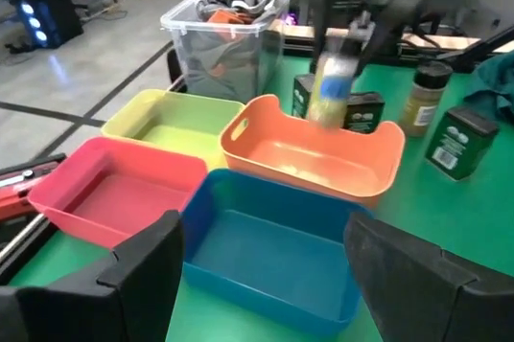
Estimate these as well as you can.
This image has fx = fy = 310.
[INFO] the orange bin @ (310,161) offset from gripper (L/R): right 10.1 centimetres
[INFO] the orange bin @ (310,161) along-axis offset from the fingertips: 34.4 centimetres
